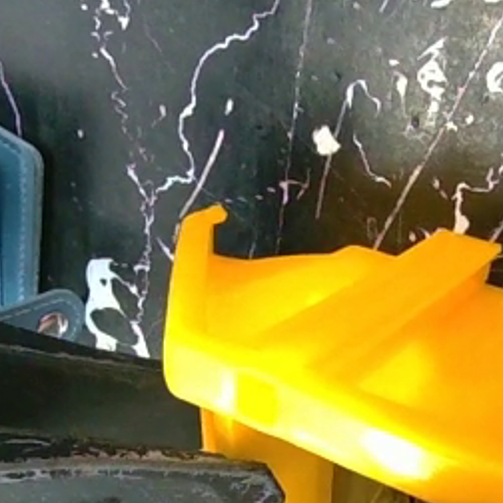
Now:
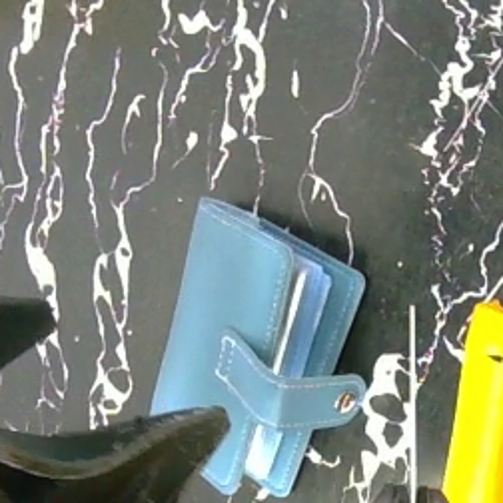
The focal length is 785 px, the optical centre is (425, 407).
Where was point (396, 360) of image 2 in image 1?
[108, 266]
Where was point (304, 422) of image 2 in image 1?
out of view
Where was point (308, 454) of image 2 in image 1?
hidden
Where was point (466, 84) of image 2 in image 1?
out of view
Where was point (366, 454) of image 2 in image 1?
hidden
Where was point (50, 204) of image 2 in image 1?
out of view
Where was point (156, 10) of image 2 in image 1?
out of view
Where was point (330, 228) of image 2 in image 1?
out of view
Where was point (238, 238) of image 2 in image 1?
out of view
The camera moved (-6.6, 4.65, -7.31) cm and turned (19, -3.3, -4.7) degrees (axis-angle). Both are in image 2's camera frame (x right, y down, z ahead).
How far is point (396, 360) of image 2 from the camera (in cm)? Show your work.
Match in image 1: (108, 266)
Lens distortion: small
Corrected for the turn = (108, 266) rotated by (-19, 3.3, 4.7) degrees = (164, 506)
Disparity in x = 164 - 396 = -232 px
Pixels from centre = 164 - 425 = -261 px
Depth = (focal length · move right - pixels from centre · move ahead) / disparity = (785 · (-6.6) - (-261) · (-7.31)) / (-232) = (-5181 - 1907.91) / (-232) = -7088.91 / (-232) = 30.6 cm
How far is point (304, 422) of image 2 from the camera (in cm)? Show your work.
Match in image 1: out of view, so can't triangulate
Depth by eye ≈ 29.5 cm
